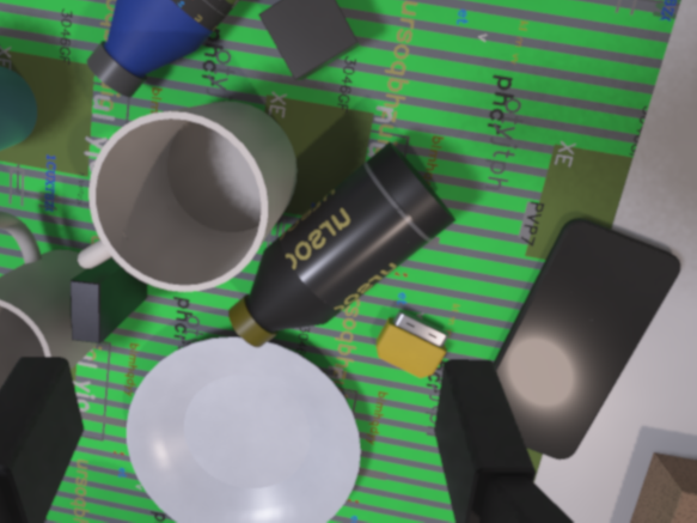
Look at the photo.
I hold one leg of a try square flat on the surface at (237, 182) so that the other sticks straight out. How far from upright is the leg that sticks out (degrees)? 0
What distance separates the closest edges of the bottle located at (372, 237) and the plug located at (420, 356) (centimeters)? 3.2
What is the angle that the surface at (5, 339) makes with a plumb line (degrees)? 0
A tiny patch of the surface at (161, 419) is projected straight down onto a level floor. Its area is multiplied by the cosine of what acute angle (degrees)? 27
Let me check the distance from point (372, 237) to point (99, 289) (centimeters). 14.6
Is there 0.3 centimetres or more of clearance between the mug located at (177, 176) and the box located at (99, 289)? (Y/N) Y
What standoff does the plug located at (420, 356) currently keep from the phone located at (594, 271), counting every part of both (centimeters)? 3.2
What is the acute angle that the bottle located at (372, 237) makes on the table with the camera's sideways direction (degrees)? 41
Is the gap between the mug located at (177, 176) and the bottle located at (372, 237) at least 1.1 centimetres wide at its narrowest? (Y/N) N
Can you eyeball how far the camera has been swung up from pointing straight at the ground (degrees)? 17
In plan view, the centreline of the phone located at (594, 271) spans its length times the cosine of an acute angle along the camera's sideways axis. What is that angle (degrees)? 69
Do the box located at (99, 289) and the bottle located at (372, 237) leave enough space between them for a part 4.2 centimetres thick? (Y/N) Y
